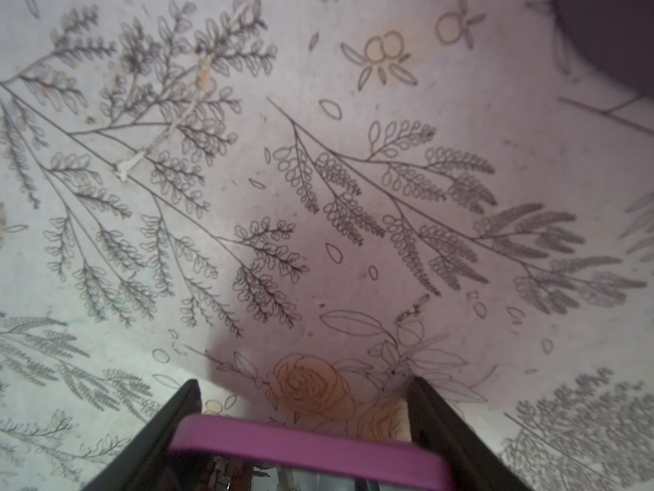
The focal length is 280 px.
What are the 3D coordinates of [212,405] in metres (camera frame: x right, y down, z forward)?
(-0.045, 0.059, 0.106)

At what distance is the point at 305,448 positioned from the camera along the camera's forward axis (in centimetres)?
6.3

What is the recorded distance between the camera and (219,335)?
3.73 inches

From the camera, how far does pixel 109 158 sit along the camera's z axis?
75 mm

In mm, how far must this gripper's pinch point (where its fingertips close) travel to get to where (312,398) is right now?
10

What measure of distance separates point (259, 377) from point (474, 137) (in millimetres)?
98

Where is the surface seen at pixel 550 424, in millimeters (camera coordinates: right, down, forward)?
(77, 58, 103)

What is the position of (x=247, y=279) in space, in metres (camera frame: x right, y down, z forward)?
(-0.026, 0.010, 0.087)

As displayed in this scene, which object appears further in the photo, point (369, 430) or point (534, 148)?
point (369, 430)

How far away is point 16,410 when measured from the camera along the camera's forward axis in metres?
0.11

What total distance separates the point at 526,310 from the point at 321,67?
0.09 metres

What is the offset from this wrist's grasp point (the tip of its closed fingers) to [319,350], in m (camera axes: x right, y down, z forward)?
(0.005, -0.015, 0.000)

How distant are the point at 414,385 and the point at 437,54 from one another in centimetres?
8.9

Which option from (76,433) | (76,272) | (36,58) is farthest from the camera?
(76,433)

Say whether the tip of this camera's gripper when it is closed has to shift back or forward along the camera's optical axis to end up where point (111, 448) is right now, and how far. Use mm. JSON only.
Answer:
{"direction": "forward", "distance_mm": 22}

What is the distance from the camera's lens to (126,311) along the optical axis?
0.09m

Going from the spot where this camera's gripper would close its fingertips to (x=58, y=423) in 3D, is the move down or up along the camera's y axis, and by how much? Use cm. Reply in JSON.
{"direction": "down", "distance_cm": 2.5}

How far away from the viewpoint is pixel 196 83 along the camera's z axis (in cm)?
6.8

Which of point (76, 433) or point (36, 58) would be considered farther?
point (76, 433)

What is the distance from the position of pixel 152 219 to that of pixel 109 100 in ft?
0.10

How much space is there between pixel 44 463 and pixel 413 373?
17.5 cm

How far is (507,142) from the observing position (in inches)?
2.84

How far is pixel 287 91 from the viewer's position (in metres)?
0.07

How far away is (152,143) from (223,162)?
2.1 cm

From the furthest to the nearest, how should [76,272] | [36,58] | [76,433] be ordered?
[76,433] → [76,272] → [36,58]

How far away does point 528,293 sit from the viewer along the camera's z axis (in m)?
0.09

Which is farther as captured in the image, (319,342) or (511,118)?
(319,342)
